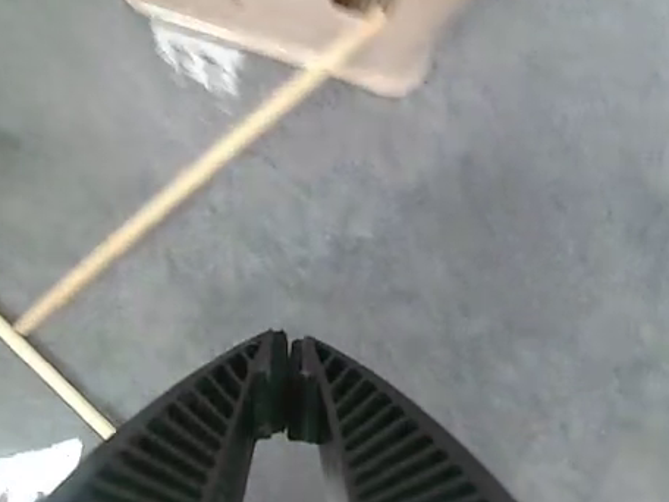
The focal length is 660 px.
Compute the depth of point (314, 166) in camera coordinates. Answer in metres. 0.294 metres
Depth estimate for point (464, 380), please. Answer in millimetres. 291 millimetres
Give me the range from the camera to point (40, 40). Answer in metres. 0.287 metres
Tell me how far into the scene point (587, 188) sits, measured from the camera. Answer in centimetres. 30.7 centimetres
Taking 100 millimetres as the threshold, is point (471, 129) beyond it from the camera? yes
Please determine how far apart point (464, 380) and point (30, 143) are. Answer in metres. 0.213 metres
